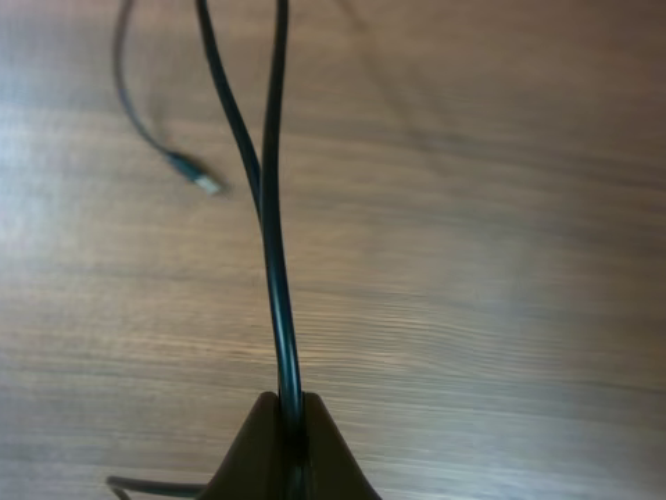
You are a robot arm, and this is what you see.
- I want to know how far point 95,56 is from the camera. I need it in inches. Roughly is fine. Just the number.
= 10
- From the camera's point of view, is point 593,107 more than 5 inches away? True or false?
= true
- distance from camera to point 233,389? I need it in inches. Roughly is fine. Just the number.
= 12
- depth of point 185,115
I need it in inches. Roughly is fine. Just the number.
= 11
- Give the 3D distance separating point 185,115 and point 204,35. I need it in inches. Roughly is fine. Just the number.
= 2
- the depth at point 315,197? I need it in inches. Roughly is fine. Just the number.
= 11
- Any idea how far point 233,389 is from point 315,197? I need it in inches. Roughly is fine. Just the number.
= 5
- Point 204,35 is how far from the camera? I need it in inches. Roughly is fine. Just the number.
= 10
